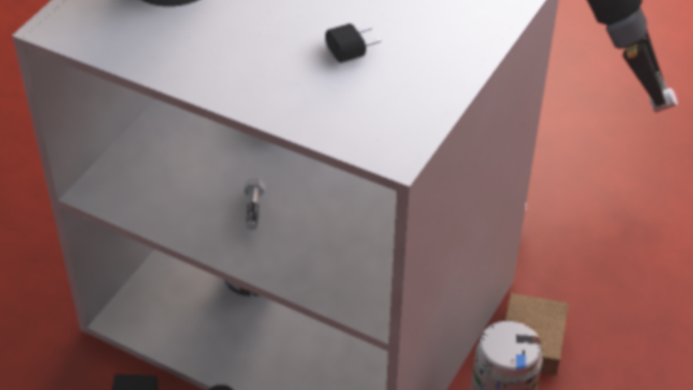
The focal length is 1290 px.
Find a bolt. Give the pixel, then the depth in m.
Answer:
[254, 195], 1.279 m

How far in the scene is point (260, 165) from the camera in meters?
1.330

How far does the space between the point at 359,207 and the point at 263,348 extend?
0.764 ft

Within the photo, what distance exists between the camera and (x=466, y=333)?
54.74 inches

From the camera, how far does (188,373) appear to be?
1.398 meters

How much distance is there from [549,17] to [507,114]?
0.320 ft

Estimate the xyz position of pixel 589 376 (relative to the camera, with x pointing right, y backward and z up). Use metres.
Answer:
(0.262, -1.417, -0.197)

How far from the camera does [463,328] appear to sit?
1369 mm

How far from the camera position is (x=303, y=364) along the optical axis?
141.0 cm

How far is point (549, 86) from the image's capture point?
68.93 inches

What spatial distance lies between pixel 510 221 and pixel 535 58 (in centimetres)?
22.0

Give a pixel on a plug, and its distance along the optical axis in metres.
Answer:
[348,42], 1.110 metres

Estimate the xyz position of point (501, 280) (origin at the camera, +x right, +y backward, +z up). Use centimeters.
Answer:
(17.1, -144.8, -9.5)

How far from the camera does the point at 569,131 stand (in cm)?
168.9

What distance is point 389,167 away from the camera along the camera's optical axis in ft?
3.385
